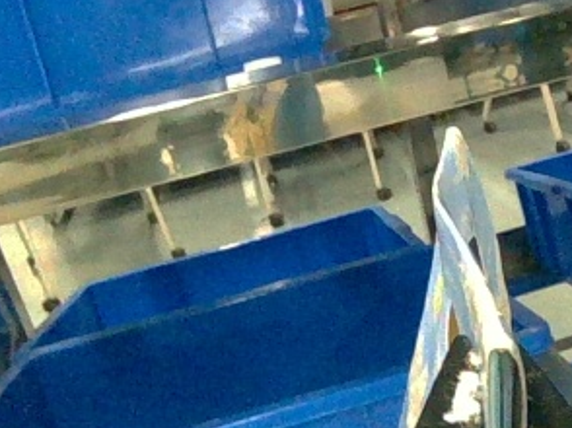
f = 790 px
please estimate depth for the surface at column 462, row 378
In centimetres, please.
8.2 cm.

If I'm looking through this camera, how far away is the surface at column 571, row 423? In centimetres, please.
7.6 cm.

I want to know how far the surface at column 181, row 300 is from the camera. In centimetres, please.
121.5 cm.

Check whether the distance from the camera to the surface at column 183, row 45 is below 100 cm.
Yes.

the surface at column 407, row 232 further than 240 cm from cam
No.

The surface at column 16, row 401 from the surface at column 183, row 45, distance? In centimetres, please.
39.5 cm.

